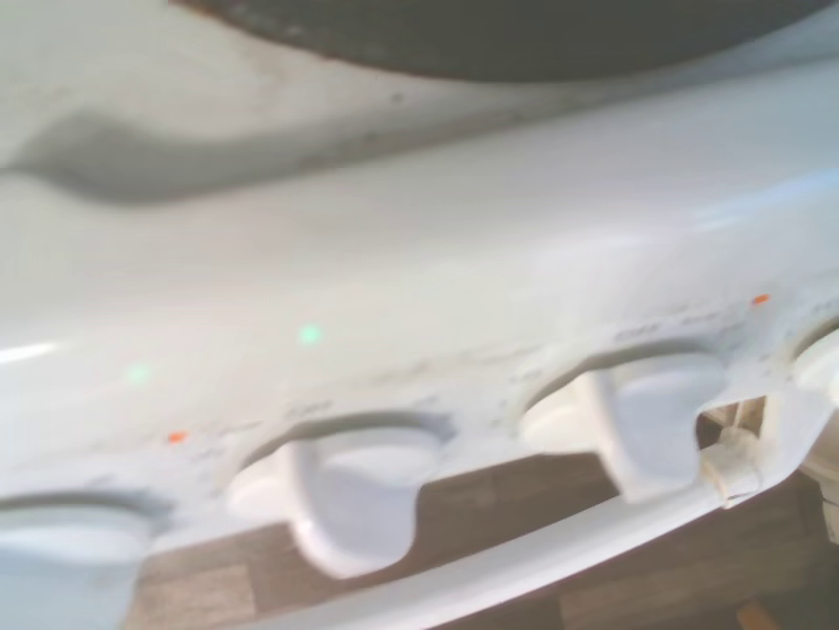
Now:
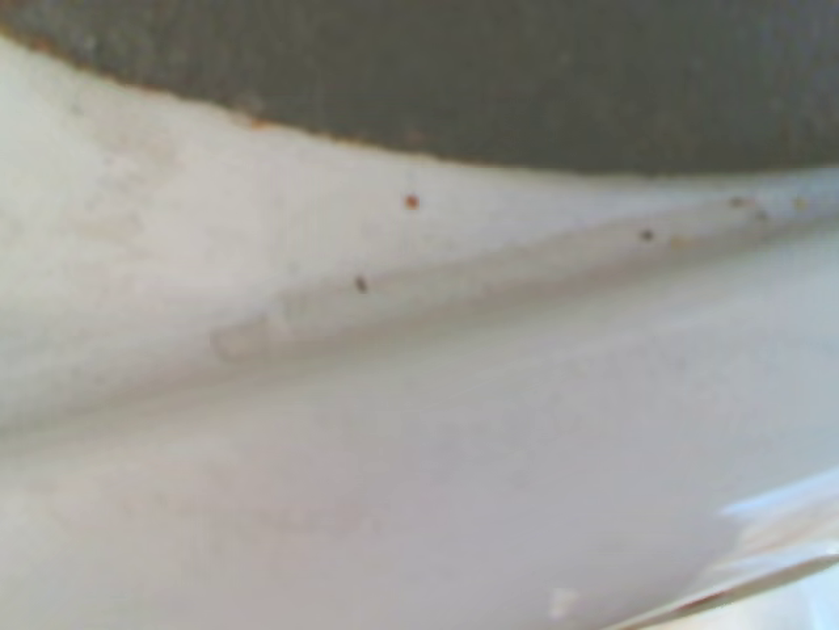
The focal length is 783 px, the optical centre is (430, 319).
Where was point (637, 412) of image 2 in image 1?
[487, 182]
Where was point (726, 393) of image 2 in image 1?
[532, 176]
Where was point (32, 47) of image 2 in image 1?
[229, 26]
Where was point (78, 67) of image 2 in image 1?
[249, 33]
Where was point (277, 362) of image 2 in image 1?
[329, 163]
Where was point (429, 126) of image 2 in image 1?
[401, 58]
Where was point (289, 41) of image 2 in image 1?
[337, 19]
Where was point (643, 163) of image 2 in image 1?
[507, 75]
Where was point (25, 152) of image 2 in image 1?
[225, 71]
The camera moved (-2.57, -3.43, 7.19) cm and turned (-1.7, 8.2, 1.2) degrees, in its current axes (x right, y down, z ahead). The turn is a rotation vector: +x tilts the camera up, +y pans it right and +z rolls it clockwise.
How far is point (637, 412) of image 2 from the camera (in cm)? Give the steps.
In image 1: (487, 182)
Lens distortion: small
Without the rotation = (487, 182) rotated by (1.7, -8.2, -1.2) degrees = (372, 158)
Parallax in x = 372 - 637 = -265 px
Pixels from centre = 372 - 430 = -58 px
Depth = (focal length * move right - pixels from centre * move ahead) / parallax = (783 * (-2.57) - (-58) * 7.19) / (-265) = (-2012.31 - (-417.02)) / (-265) = -1595.29 / (-265) = 6.0 cm
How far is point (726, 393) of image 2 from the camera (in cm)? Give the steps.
In image 1: (532, 176)
Lens distortion: small
Without the rotation = (532, 176) rotated by (1.7, -8.2, -1.2) degrees = (416, 152)
Parallax in x = 416 - 726 = -310 px
Pixels from centre = 416 - 430 = -14 px
Depth = (focal length * move right - pixels from centre * move ahead) / parallax = (783 * (-2.57) - (-14) * 7.19) / (-310) = (-2012.31 - (-100.66)) / (-310) = -1911.65 / (-310) = 6.2 cm
